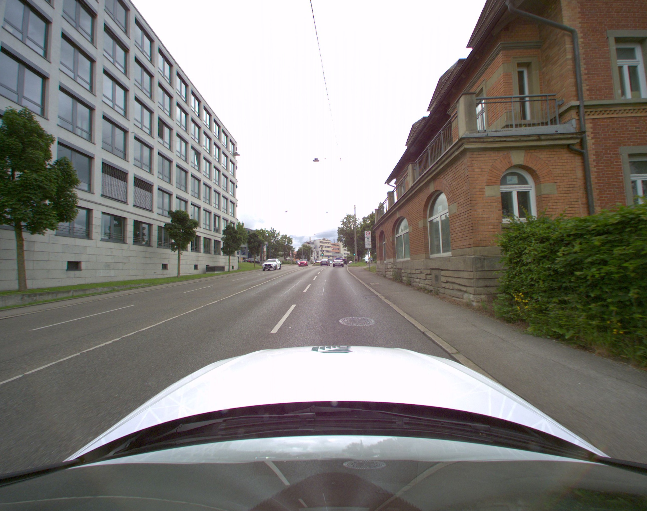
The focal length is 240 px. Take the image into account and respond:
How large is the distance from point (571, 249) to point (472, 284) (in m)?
2.85

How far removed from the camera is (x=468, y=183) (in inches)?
260

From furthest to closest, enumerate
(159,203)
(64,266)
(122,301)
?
1. (159,203)
2. (64,266)
3. (122,301)

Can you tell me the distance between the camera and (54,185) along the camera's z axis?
1095 cm

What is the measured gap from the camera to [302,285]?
43.8 feet

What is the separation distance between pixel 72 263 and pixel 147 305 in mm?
11444

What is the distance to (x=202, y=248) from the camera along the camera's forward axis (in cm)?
3007

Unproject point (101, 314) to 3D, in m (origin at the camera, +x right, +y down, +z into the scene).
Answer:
(-6.91, 1.82, 7.38)

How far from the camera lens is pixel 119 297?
11.3 meters

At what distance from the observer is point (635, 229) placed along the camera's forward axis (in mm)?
3157

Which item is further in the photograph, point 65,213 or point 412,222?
point 65,213

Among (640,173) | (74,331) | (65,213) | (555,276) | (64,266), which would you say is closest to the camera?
(555,276)

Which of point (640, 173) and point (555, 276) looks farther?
point (640, 173)

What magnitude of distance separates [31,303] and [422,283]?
15.8 metres

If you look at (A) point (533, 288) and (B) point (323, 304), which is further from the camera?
(B) point (323, 304)

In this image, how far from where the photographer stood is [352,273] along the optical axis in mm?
21803

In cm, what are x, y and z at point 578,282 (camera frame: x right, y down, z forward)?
(389, 44, 376)

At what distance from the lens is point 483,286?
6.35 metres

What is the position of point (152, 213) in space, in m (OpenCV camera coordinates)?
(-15.84, -3.63, 21.81)

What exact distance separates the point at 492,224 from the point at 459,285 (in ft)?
6.22

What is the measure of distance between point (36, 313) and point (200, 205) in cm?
2378

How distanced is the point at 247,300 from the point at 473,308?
728cm

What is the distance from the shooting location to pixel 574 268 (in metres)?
3.90
